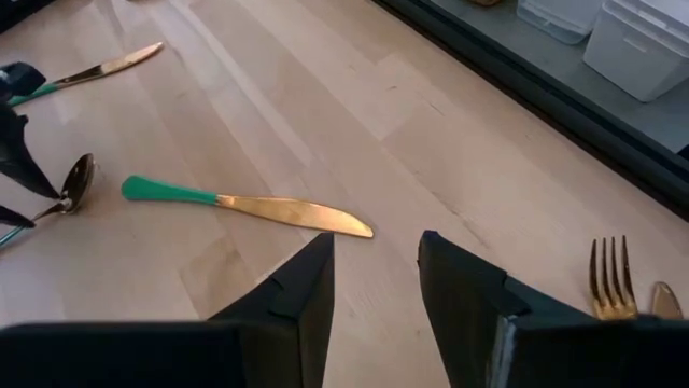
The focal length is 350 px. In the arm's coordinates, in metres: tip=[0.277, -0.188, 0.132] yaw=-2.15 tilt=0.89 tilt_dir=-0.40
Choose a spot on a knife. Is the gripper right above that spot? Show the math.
Knife: at (253, 207)
Going straight down, the gripper lands at: (406, 322)
Gap right in the image ≈ -0.112 m
Gap up in the image ≈ 0.089 m
Image right, in the arm's axes = (cos(yaw), sin(yaw)) = (cos(-2.15), sin(-2.15)) = (-0.547, -0.837)
Image up, in the arm's axes = (-sin(yaw), cos(yaw)) = (0.837, -0.547)
Move = gap right × image right + gap up × image up = -0.112 × (-0.547, -0.837) + 0.089 × (0.837, -0.547) = (0.136, 0.045) m
Goal = tip + move = (0.277, -0.188) + (0.136, 0.045) = (0.413, -0.143) m
Length of the move = √(0.136² + 0.045²) = 0.143 m
Lined up (within 0.02 m)? 0.143 ≥ 0.02, so no
